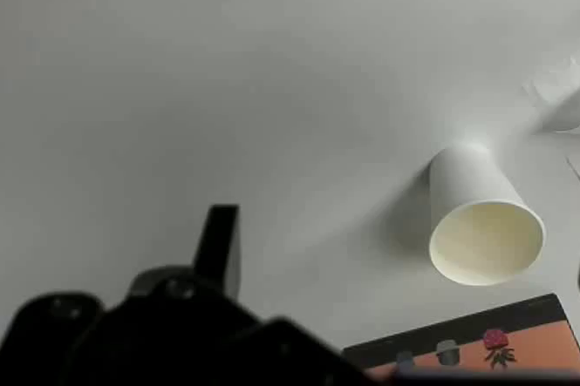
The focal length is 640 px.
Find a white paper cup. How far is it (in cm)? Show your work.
Location: (487, 237)
Edge pixels: (430, 167), (513, 276)
Apparent size = √((513 − 430)² + (276 − 167)²) = 137 px
True size ≈ 11.5 cm
Depth = focal length × true size ÷ apparent size = 640 × 11.5 ÷ 137 = 53.7 cm
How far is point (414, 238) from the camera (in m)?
0.638
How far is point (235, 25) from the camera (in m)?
0.528
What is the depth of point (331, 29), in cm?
52.5
